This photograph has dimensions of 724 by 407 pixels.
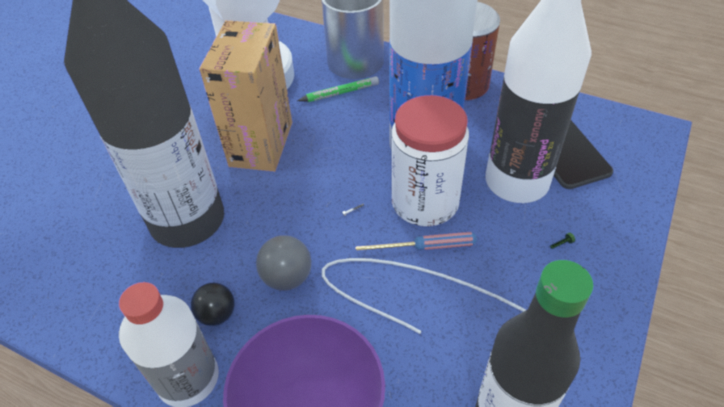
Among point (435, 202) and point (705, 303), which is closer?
point (435, 202)

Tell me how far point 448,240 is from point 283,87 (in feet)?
0.907

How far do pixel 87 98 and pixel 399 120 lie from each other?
0.931ft

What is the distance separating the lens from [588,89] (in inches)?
81.43

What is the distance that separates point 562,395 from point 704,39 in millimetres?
2251

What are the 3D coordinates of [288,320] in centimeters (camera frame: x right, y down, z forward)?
(-6.8, 10.9, 55.2)

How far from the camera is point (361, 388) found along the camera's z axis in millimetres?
540

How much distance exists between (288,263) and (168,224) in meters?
0.145

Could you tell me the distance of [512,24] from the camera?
232.8 centimetres

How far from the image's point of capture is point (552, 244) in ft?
2.114

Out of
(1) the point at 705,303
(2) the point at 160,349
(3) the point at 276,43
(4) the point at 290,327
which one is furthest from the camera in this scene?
(1) the point at 705,303

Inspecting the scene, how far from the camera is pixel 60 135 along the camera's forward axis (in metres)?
0.791

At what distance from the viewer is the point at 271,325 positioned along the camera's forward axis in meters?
0.550

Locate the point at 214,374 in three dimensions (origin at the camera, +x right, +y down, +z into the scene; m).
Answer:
(-0.137, 0.159, 0.557)

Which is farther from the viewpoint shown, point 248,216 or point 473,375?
point 248,216

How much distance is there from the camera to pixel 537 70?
0.551 meters

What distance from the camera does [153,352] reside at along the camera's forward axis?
471 mm
